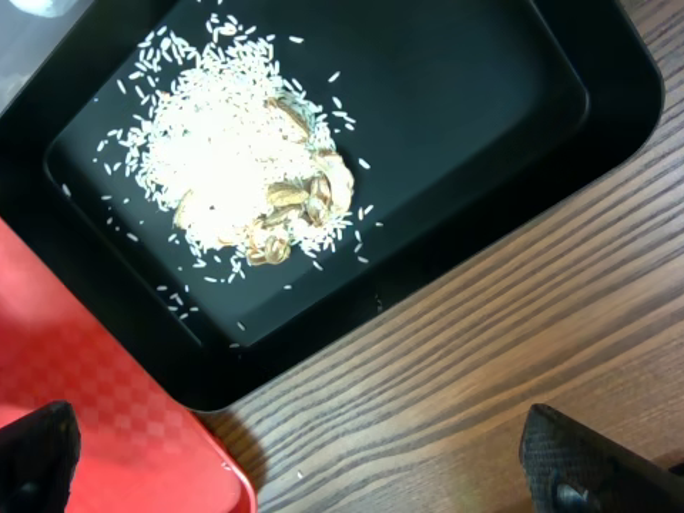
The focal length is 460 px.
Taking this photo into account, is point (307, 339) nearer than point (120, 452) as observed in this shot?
Yes

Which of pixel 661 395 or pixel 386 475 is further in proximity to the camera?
pixel 386 475

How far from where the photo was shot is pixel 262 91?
0.226 meters

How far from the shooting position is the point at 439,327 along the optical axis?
27.0 centimetres

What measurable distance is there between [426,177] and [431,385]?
0.126 m

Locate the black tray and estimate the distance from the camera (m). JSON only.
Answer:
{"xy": [532, 86], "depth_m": 0.221}

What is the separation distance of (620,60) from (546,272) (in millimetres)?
106

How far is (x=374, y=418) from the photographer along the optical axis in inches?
11.66

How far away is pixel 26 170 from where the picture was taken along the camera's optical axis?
9.43 inches

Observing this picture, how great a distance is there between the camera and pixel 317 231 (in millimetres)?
250

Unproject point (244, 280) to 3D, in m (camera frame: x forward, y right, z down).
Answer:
(0.266, -0.057, 0.014)

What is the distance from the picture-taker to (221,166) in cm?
23.8

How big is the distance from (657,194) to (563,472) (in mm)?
200

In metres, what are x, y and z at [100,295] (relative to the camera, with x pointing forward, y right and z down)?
(0.247, -0.135, 0.022)

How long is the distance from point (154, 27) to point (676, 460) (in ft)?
1.235

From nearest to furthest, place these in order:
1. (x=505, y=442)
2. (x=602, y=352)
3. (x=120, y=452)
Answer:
(x=602, y=352) → (x=505, y=442) → (x=120, y=452)

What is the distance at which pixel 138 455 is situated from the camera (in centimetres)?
32.3

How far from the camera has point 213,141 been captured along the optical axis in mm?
235
